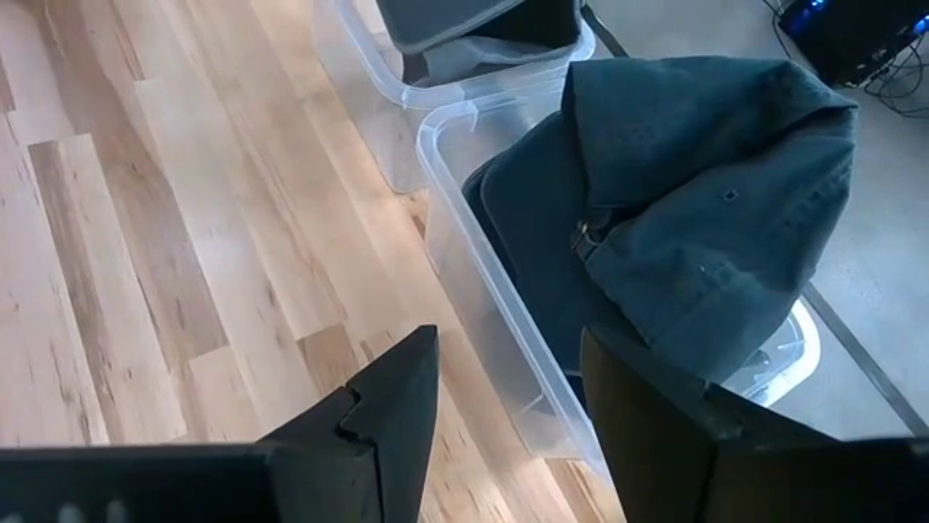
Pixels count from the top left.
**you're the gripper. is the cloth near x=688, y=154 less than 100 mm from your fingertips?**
no

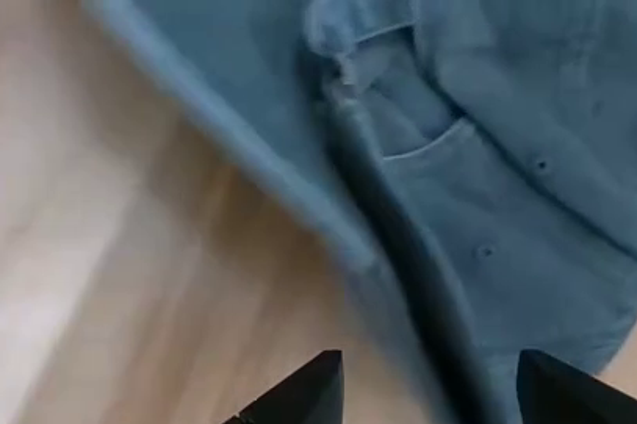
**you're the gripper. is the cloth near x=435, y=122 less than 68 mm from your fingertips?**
no

